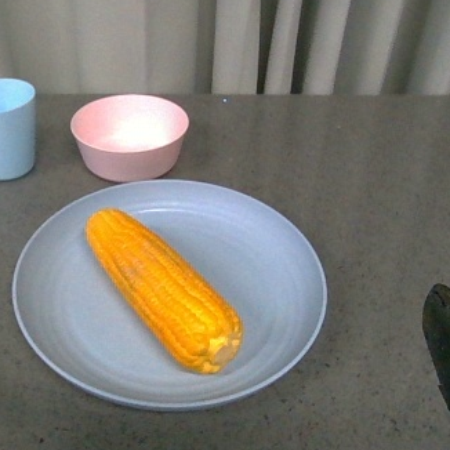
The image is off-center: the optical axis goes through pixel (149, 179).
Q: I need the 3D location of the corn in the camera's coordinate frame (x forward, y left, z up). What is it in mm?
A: [354, -19, -81]
